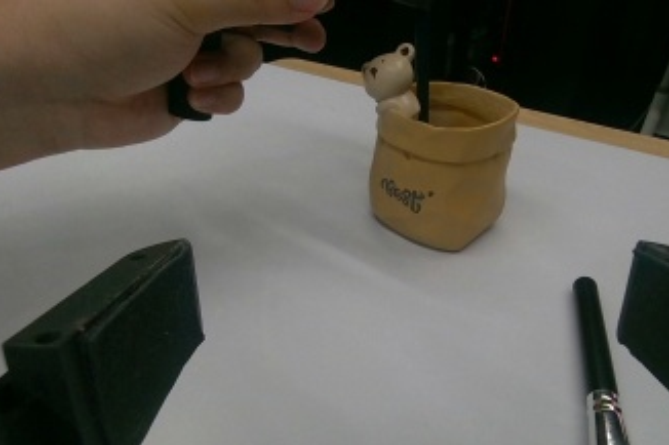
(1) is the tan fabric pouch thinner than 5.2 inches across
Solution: Yes
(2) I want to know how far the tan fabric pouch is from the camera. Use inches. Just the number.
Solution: 9.0
